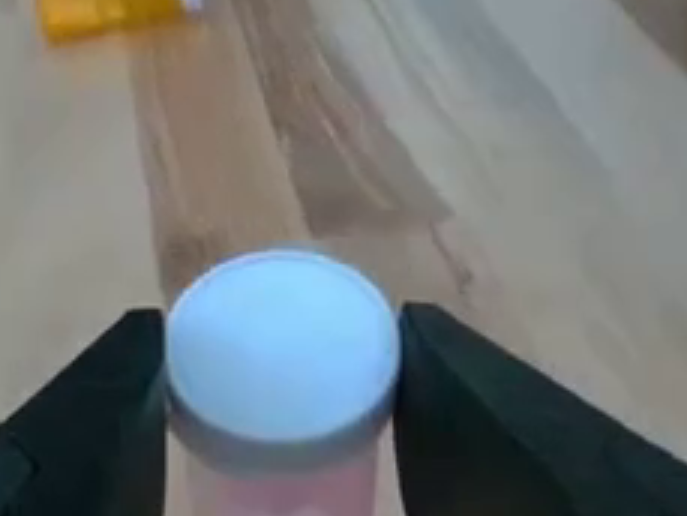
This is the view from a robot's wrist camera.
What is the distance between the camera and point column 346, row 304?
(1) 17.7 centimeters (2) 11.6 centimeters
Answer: 2
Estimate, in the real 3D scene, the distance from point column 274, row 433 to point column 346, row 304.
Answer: 2.0 centimeters
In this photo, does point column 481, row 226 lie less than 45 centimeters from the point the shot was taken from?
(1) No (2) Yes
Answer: 2
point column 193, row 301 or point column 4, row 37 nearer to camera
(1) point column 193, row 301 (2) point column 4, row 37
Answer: 1
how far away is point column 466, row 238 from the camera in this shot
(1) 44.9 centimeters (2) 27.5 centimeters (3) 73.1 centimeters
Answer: 2
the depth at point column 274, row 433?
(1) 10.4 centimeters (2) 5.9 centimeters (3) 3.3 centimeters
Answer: 1
